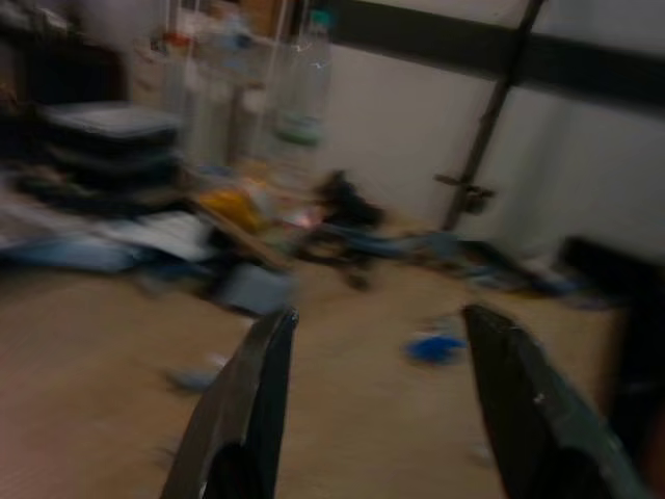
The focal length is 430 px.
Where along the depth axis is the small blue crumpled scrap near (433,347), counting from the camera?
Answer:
0.371 m
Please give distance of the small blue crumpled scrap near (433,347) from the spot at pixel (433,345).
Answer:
0.002 m
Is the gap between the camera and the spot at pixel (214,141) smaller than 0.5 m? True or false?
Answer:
false
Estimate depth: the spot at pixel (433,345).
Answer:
0.372 m
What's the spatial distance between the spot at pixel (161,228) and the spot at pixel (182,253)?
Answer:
0.042 m
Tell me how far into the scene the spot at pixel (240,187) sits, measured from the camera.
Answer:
0.501 m
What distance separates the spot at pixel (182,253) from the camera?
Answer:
0.381 m
